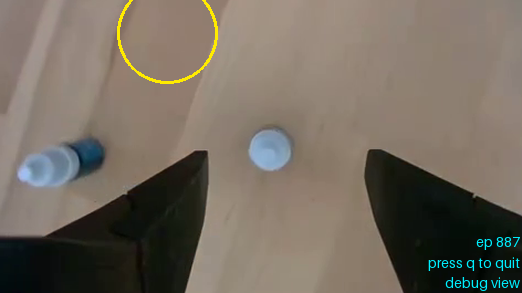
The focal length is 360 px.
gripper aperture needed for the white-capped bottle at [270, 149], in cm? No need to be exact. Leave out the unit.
2

